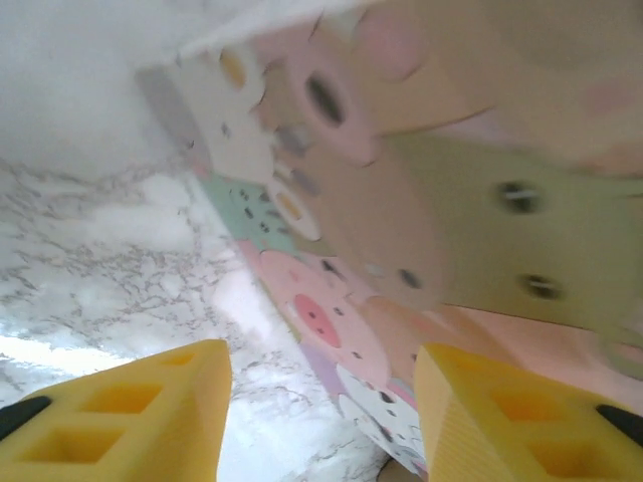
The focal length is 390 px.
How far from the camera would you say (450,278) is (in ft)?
0.249

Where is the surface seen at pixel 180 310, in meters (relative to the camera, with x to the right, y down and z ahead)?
(-0.054, 0.028, 0.153)

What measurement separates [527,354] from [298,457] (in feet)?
0.597

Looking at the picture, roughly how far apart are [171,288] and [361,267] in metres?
0.083

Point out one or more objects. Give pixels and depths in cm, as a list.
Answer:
- marble table (90, 231): 12.6 cm

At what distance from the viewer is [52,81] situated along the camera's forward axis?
112mm

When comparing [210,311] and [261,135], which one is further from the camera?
[210,311]

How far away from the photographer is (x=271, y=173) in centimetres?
10.0

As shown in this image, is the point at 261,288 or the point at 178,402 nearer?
the point at 178,402

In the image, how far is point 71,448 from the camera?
6.0 cm

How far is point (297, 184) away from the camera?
9.4 centimetres

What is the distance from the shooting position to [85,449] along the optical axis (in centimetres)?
6.0

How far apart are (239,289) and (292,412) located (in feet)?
0.270

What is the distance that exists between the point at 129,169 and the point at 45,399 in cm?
8.4

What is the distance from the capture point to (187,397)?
0.068 metres

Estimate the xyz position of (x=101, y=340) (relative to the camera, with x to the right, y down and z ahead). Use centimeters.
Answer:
(-7.7, 3.5, 13.7)

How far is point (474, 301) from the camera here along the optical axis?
7.6 cm
